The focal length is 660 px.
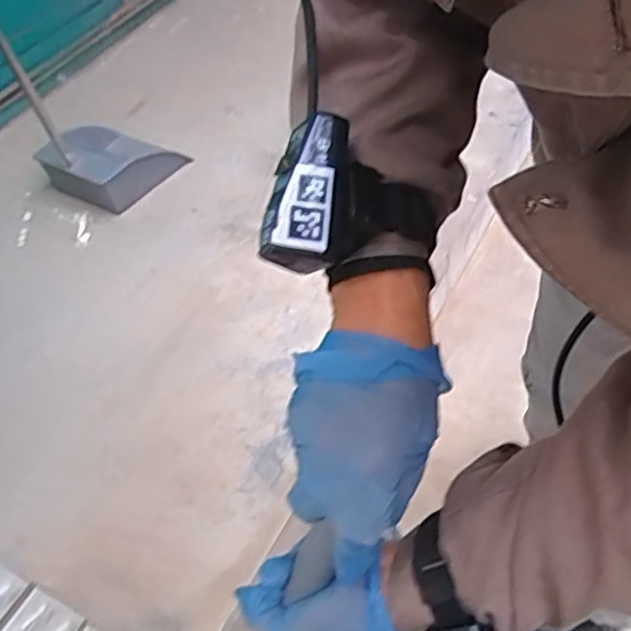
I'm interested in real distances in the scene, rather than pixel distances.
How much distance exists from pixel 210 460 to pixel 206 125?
1123 mm

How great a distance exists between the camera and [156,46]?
234.4 cm

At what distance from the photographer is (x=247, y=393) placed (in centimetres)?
126.2

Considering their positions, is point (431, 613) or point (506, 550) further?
point (431, 613)

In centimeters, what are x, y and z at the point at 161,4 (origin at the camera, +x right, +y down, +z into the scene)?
(-51.5, -109.4, 247.5)

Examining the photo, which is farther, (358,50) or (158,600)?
(158,600)

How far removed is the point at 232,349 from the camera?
1347 mm

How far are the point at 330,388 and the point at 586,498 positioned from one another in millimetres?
129

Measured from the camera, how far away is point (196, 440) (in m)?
1.222

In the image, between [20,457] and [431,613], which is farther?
[20,457]

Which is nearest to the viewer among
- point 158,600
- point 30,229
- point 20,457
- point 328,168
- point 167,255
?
point 328,168

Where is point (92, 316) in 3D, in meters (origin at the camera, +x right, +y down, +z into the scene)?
(-0.460, 0.005, 1.496)

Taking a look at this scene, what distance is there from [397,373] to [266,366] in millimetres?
998

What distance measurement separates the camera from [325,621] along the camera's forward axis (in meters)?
0.383

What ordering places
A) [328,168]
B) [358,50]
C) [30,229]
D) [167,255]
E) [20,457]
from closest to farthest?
1. [328,168]
2. [358,50]
3. [20,457]
4. [167,255]
5. [30,229]

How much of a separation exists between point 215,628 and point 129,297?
763 millimetres

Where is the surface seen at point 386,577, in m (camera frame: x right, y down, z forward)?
(0.043, 0.152, 0.373)

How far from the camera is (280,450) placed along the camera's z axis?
1.164 metres

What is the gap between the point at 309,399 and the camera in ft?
1.036

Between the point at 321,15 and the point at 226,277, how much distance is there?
46.38 inches

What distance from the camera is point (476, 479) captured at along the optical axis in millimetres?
343

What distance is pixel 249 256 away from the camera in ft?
5.016

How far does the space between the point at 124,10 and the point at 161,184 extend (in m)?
1.020
